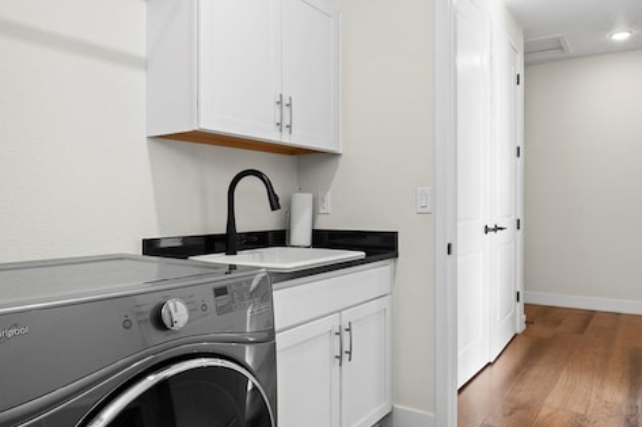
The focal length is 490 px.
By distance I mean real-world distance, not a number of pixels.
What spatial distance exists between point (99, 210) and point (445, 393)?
1551 millimetres

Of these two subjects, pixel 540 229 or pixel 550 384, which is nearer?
pixel 550 384

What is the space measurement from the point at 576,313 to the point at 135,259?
4183mm

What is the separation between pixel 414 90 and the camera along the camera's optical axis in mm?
2179

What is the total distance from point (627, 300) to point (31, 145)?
473cm

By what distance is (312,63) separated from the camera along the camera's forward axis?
2.19 m

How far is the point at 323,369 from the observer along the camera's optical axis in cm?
180

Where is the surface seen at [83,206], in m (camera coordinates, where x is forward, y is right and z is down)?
(1.63, -0.75, -0.02)

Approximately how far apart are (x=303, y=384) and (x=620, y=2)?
3451 millimetres

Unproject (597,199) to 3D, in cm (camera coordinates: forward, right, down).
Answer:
(446, 265, -13)

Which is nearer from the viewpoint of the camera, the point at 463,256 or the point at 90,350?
the point at 90,350

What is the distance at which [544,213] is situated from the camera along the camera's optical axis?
4.76m

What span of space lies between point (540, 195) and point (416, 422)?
11.1 ft

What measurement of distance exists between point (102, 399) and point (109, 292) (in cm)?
18

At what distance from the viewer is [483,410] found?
95.8 inches

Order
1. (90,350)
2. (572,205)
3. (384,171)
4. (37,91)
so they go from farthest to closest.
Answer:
(572,205) > (384,171) > (37,91) > (90,350)

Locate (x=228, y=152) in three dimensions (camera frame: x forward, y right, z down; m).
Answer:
(2.16, -0.39, -0.26)

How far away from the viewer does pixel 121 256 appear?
1.53 m

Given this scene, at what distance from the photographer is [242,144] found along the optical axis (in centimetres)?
212

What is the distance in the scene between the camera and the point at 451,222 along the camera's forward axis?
2.11 meters

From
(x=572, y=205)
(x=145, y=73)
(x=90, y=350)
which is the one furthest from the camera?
(x=572, y=205)

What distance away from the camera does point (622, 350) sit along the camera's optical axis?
129 inches

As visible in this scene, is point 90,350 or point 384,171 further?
point 384,171
